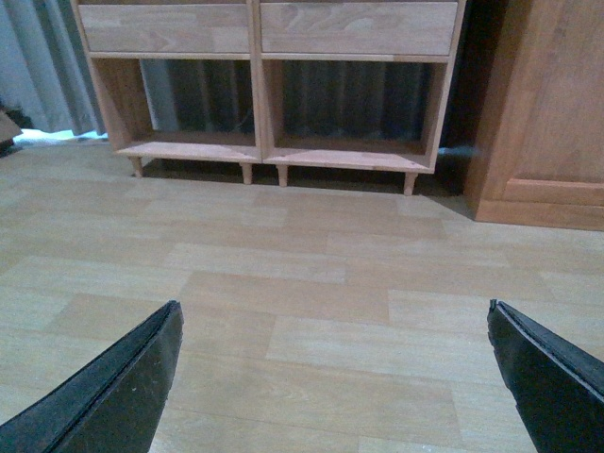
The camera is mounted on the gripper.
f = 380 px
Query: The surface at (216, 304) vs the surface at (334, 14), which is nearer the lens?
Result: surface at (216, 304)
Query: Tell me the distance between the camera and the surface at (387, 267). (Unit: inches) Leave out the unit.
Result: 38
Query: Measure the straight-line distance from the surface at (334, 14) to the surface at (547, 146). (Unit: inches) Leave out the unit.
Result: 27
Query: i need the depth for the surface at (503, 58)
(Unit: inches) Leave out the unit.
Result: 39
